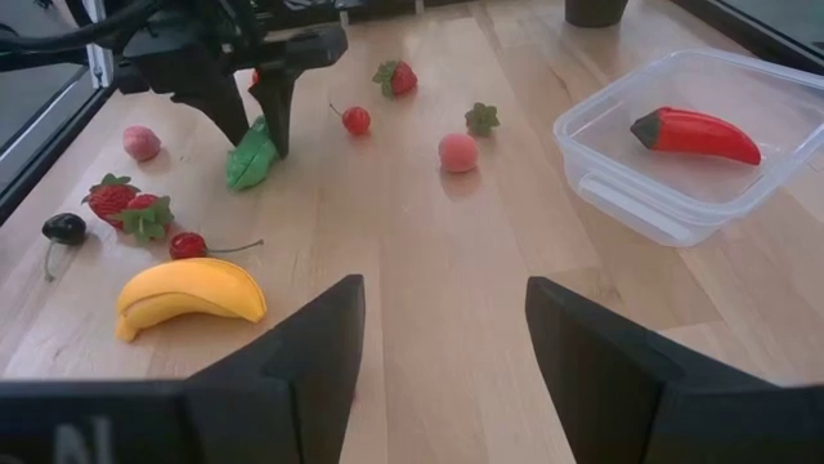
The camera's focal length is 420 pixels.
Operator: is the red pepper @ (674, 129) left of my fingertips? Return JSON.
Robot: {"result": false}
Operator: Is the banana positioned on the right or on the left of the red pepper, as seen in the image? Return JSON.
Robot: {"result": "left"}
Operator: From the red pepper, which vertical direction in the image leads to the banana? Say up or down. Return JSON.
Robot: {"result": "down"}
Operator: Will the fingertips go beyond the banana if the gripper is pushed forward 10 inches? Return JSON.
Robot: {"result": true}
